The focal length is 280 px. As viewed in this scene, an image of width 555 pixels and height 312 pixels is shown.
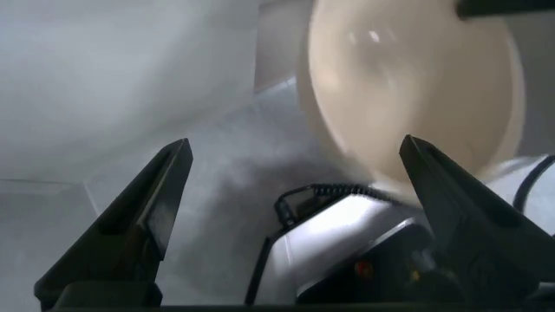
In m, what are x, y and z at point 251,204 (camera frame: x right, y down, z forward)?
(-0.062, 0.109, 0.683)

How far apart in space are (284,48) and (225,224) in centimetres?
41.9

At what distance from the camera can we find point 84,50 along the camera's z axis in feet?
0.729

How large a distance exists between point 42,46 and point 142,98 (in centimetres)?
16.9

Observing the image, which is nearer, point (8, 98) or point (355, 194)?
point (8, 98)

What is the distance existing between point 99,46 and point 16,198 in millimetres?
373

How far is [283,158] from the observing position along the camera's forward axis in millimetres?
702

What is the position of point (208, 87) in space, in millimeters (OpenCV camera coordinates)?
(-107, -112, 437)

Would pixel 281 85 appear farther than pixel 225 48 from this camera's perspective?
Yes

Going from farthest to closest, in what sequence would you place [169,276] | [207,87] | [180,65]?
[169,276], [207,87], [180,65]

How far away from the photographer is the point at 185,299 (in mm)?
646

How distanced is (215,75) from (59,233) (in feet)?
1.331

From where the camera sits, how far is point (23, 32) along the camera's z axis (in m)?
0.179

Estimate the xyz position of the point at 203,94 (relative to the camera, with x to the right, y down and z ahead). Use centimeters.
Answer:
(-12.2, -10.6, 46.2)

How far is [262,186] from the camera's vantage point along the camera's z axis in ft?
2.263

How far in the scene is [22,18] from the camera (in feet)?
0.555

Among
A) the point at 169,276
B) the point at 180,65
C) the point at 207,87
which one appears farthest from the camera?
the point at 169,276

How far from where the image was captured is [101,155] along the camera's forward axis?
521 mm

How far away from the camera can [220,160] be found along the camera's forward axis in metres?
0.679

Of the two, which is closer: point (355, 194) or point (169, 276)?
point (355, 194)

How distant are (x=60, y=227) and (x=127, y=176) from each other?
0.558 ft

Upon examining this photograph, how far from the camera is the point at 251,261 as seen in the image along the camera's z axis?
0.671 m

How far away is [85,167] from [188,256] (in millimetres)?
290
